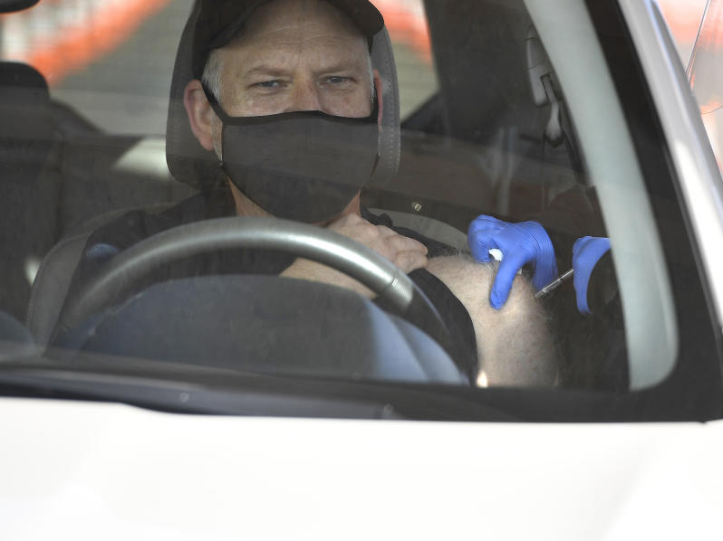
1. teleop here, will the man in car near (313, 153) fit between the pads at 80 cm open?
Yep.
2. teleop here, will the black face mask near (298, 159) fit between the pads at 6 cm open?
Nope.
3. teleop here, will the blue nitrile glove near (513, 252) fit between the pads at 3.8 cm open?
Nope.
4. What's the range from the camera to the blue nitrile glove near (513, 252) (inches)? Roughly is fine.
Roughly 67 in.
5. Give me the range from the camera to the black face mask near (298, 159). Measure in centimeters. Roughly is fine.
I'd say 160 cm.
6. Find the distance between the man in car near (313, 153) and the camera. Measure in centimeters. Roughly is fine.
Looks like 161 cm.
